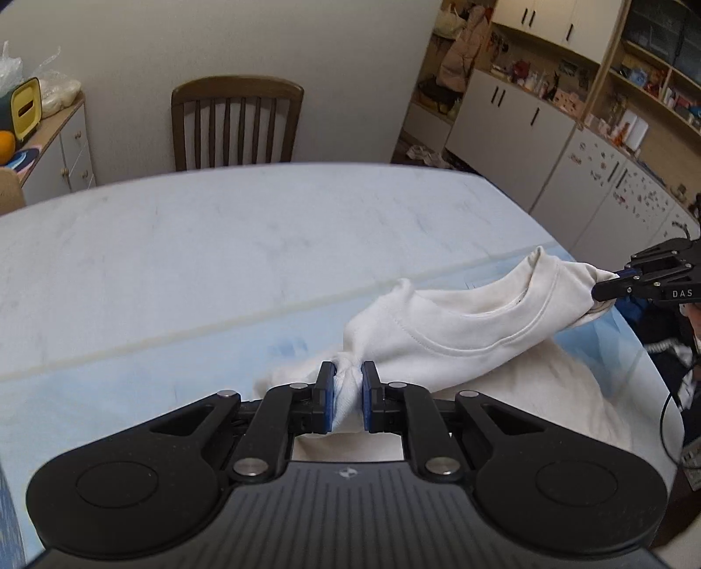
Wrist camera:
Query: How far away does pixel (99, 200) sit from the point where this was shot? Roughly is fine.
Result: about 0.36 m
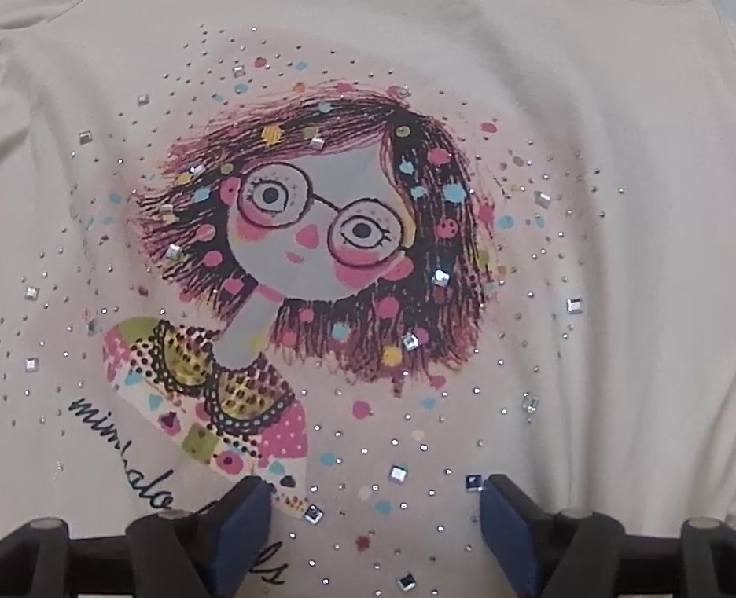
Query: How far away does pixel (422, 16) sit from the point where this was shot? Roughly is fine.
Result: about 0.25 m
